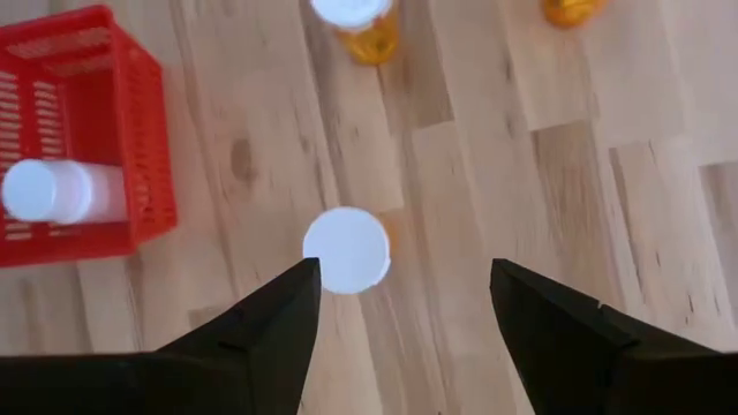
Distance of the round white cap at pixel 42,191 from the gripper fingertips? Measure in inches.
9.1 inches

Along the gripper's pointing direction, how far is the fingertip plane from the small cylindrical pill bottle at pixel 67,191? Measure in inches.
4.4 inches

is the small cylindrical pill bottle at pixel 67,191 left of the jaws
yes

